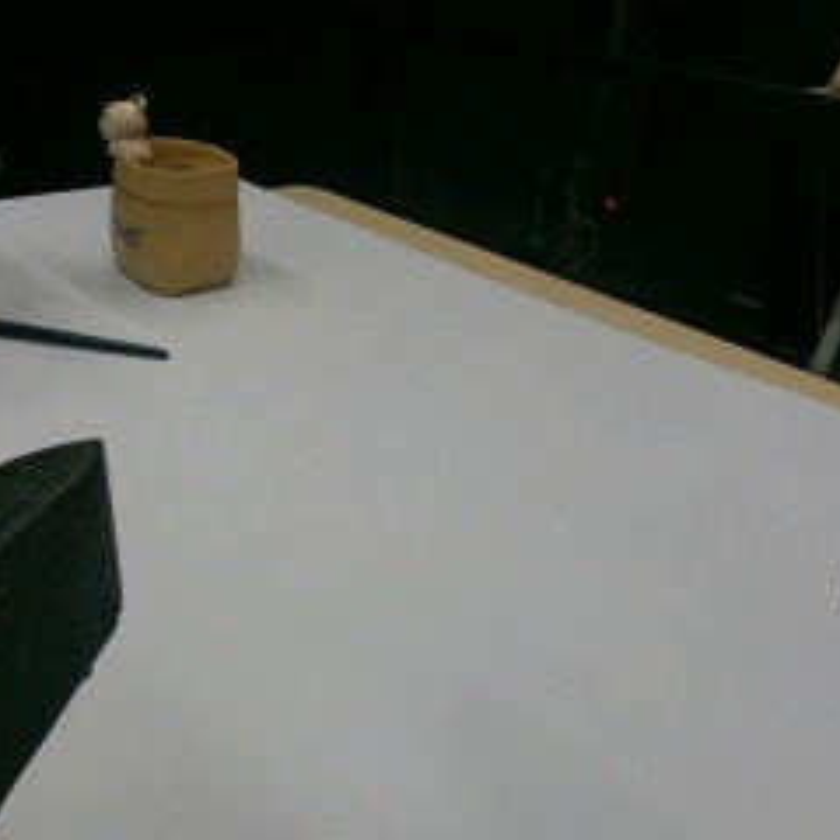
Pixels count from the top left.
is the tan cup near (176, 197) over 16 cm wide
Write 1 for yes and 0 for no.
Answer: 0
